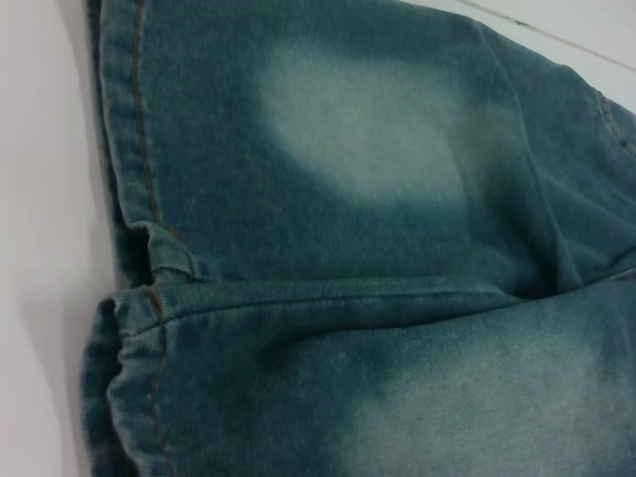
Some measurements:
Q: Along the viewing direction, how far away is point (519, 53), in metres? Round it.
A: 0.44
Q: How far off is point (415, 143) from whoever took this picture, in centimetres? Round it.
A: 36
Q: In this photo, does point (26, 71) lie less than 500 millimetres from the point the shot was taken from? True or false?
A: true
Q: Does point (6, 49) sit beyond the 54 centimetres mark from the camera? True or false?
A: false
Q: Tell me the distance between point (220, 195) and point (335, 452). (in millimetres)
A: 109
